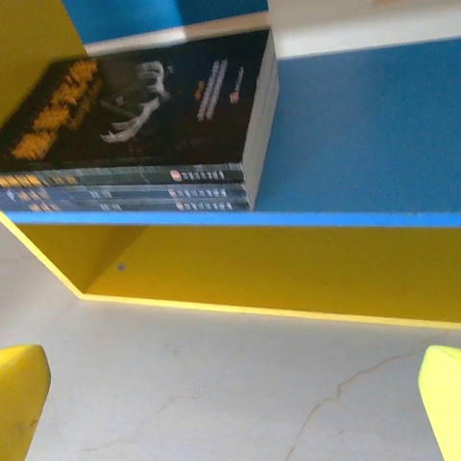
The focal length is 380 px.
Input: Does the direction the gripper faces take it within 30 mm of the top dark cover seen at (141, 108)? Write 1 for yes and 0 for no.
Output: 0
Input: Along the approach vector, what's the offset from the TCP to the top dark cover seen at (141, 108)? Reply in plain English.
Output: The fingertips would come level with the top dark cover seen at (141, 108) after a forward move of 21 cm.
